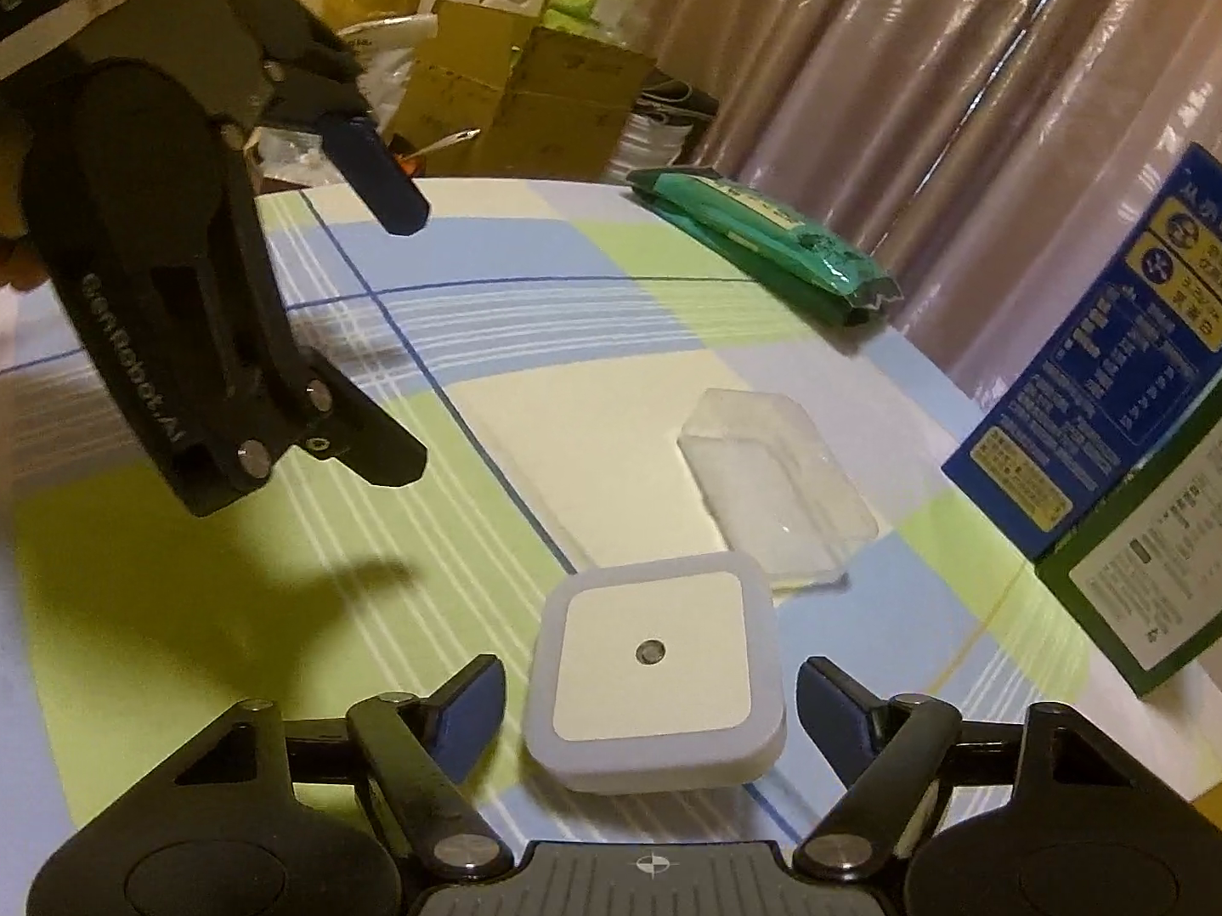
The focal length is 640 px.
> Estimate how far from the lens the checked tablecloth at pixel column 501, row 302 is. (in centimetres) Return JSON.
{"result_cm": 28.4}
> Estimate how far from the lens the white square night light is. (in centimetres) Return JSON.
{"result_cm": 12.9}
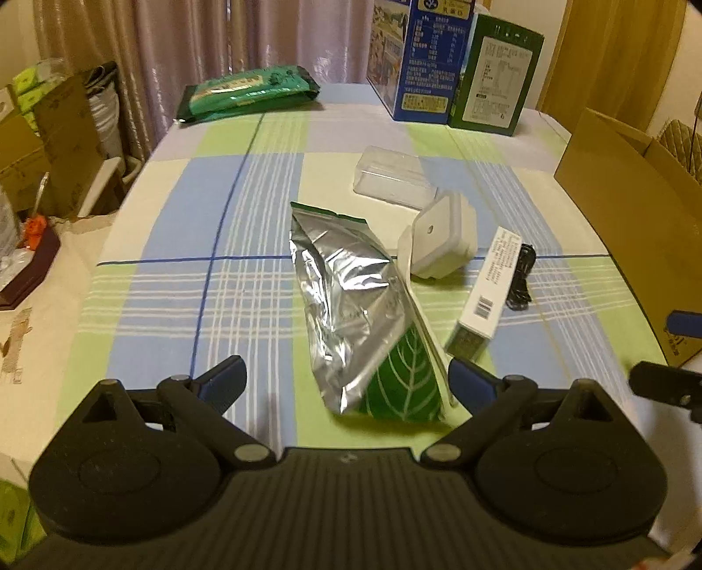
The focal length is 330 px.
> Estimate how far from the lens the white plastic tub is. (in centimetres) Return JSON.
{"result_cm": 23.8}
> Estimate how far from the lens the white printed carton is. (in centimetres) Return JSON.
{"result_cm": 21.9}
